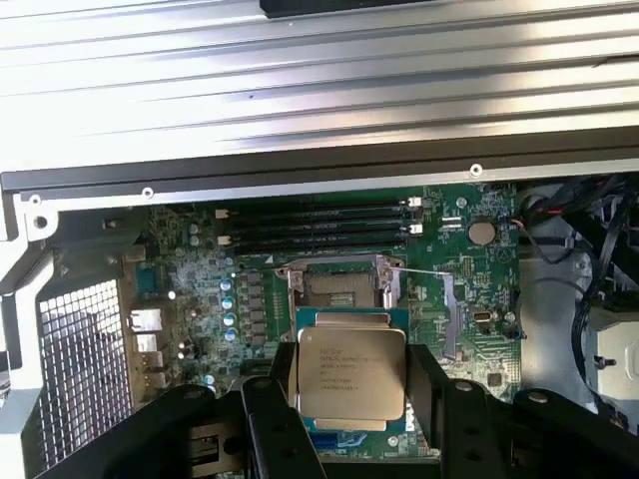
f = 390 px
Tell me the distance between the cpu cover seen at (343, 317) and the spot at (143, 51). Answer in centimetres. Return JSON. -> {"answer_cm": 31.2}
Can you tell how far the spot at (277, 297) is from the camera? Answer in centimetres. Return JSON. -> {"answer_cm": 31.9}
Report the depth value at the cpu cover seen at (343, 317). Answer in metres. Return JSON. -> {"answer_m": 0.150}
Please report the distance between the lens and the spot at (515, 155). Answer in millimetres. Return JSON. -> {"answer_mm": 159}
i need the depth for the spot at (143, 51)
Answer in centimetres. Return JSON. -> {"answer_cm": 33.4}
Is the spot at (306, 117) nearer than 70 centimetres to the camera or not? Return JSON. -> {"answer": true}
